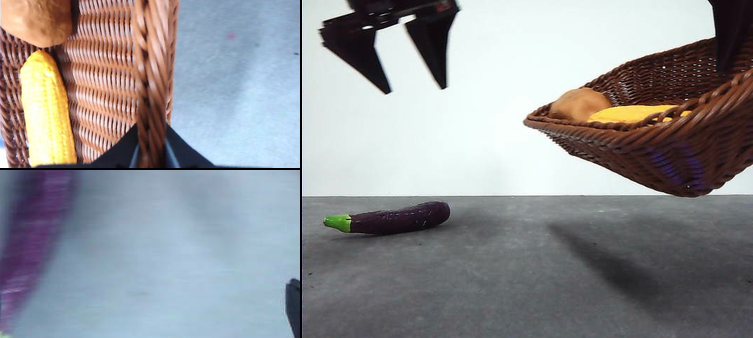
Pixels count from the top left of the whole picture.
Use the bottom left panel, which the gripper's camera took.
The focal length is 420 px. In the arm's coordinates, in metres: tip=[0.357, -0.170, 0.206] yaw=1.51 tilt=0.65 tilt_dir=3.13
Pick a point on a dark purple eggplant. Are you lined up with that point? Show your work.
Dark purple eggplant: pixel (32, 222)
Where the gripper would land, going straight down: (154, 318)
Error right in the image ~ -0.086 m
Error up in the image ~ 0.066 m
Image right, in the arm's axes = (cos(yaw), sin(yaw)) = (cos(1.51), sin(1.51)) = (0.061, 0.998)
Image up, in the arm's axes = (-sin(yaw), cos(yaw)) = (-0.998, 0.061)
Move = error right * image right + error up * image up = -0.086 * (0.061, 0.998) + 0.066 * (-0.998, 0.061) = (-0.071, -0.082) m
Target = tip + move = (0.357, -0.170) + (-0.071, -0.082) = (0.286, -0.252) m
Length of the move = sqrt((-0.071)**2 + (-0.082)**2) = 0.108 m
Lined up (within 0.02 m)? 0.108 >= 0.02, so no
